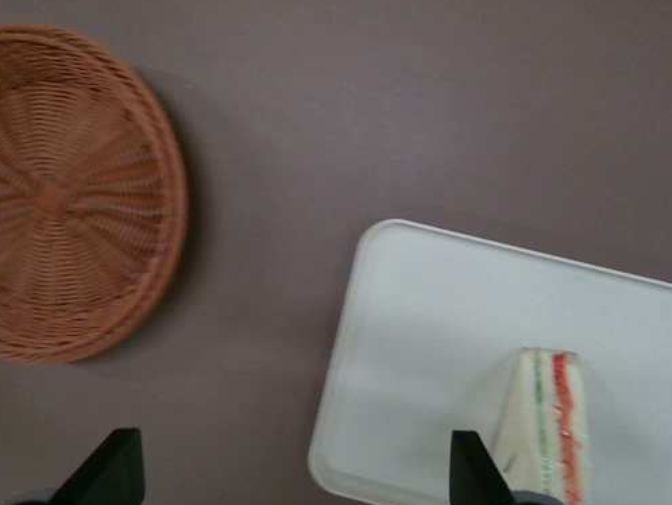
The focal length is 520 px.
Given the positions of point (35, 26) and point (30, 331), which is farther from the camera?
point (30, 331)

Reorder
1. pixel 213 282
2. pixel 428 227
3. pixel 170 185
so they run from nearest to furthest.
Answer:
pixel 170 185 < pixel 428 227 < pixel 213 282

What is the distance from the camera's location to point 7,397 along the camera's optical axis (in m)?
0.529

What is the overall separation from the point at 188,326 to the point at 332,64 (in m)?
0.276

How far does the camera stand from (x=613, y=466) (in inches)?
18.10

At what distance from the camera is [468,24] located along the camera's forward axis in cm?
45.2

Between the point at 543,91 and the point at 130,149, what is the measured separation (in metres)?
0.368

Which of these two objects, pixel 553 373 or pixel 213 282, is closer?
pixel 553 373

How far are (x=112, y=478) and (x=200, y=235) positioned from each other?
1.244 ft

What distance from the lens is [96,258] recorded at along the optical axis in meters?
0.491

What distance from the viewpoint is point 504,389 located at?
0.468 metres

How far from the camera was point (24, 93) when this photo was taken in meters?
0.490

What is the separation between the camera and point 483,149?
0.457 m

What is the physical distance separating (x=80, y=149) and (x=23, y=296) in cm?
15.4

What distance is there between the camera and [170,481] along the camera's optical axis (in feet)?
1.685

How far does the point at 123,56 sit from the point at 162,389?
31.7cm

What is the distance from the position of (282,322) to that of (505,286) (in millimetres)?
205

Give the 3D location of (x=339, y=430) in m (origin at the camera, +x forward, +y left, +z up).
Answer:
(0.488, -0.003, -0.167)

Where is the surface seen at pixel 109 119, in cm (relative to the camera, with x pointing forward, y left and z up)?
(48.1, 20.6, 12.1)

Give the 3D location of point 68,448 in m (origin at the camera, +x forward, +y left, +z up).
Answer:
(0.524, 0.272, -0.200)

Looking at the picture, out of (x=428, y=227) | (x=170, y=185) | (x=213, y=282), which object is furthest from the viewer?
(x=213, y=282)

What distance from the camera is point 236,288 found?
0.492 m
